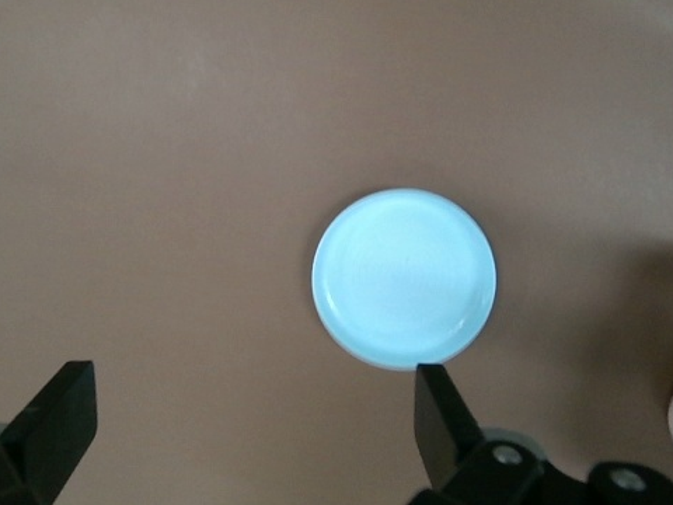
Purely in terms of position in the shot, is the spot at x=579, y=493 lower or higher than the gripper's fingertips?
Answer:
lower
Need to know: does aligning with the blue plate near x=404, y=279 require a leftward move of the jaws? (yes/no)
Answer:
no
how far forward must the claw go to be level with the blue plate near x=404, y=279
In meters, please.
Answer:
0.402
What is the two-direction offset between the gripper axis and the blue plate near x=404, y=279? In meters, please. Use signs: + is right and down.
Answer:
[0.131, 0.069]
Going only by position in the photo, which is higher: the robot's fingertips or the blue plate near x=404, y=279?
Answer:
the blue plate near x=404, y=279
